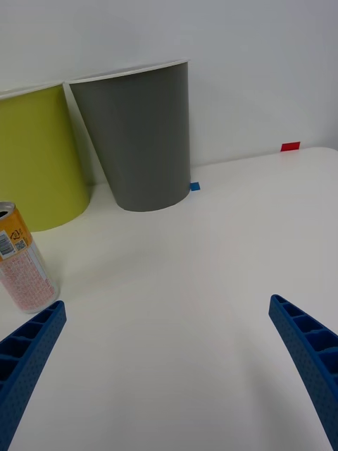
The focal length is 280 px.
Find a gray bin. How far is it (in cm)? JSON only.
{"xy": [137, 137], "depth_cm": 42.2}
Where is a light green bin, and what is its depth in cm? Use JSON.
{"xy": [36, 158], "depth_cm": 44.7}
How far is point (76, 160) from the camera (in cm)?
51.8
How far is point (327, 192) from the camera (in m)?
0.47
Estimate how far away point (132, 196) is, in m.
0.50
